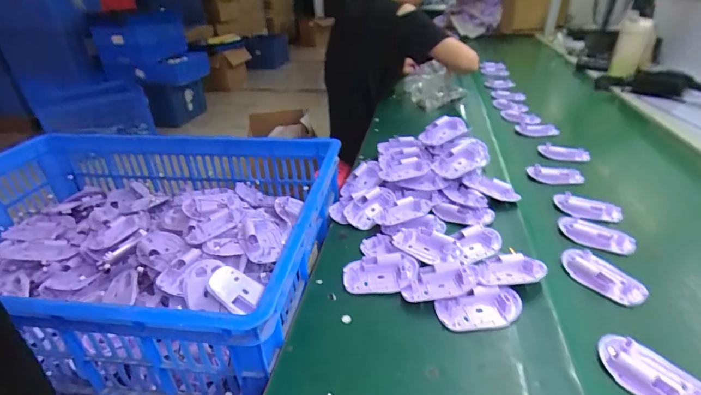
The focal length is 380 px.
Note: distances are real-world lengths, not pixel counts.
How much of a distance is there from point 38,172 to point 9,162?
52 mm

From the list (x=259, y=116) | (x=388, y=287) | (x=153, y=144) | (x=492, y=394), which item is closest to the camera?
(x=492, y=394)

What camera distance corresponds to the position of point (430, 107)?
3.316 feet

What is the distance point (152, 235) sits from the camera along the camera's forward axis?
60.1 centimetres

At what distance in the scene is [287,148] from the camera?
0.725m

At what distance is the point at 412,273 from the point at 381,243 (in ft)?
0.300

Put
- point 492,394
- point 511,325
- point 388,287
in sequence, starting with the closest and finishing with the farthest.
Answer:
1. point 492,394
2. point 511,325
3. point 388,287

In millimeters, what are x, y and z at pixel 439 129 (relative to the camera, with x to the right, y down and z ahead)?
(163, -124, 693)

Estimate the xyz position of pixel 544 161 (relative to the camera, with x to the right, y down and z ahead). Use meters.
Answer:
(0.400, -0.075, 0.779)

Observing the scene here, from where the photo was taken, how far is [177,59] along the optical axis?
2381 millimetres

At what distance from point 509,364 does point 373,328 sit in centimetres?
14.6

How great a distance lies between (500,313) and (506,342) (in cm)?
3.6

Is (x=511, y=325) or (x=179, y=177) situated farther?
(x=179, y=177)

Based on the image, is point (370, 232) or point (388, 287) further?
point (370, 232)

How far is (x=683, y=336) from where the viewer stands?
1.346 feet

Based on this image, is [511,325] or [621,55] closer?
[511,325]

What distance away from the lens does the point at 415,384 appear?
36.8cm

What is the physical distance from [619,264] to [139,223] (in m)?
0.740

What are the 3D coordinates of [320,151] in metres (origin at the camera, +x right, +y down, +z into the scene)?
(-0.058, -0.088, 0.734)

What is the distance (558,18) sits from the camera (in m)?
1.621

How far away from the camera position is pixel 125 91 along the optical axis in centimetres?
229.2

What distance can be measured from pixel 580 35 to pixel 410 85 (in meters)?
0.839

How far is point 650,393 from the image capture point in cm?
35.0
